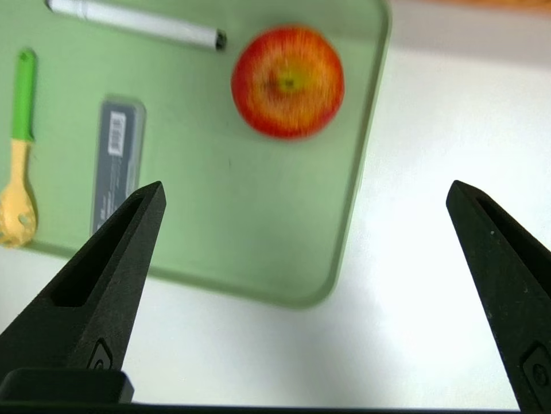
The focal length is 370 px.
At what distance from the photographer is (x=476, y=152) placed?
29.6 cm

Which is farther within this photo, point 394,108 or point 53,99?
point 53,99

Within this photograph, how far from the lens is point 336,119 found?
0.30 meters

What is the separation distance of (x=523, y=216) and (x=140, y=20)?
1.129 feet

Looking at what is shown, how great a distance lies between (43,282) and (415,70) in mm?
389

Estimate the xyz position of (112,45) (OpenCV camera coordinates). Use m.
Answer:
(-0.139, -0.138, 0.315)

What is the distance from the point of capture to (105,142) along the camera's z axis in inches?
12.39

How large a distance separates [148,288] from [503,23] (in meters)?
0.37

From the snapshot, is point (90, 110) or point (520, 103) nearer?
point (520, 103)

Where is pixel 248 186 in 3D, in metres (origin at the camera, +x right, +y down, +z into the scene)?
(-0.023, -0.018, 0.320)

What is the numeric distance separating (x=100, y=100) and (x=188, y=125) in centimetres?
8.2

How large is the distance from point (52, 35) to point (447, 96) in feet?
1.10

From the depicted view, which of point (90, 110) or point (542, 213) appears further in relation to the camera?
point (90, 110)

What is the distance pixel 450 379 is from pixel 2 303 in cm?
43.6

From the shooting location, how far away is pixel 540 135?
28.8cm

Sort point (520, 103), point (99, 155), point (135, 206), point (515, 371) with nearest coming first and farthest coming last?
point (515, 371), point (135, 206), point (520, 103), point (99, 155)

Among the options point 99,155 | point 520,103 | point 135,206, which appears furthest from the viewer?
point 99,155

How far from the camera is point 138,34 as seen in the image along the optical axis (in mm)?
311

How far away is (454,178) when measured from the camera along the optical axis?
30.1 cm

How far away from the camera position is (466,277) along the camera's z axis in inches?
12.24

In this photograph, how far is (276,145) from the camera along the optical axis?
1.024ft

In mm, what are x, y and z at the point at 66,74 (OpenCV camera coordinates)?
(-184, -116, 324)

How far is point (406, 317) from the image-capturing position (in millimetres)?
322
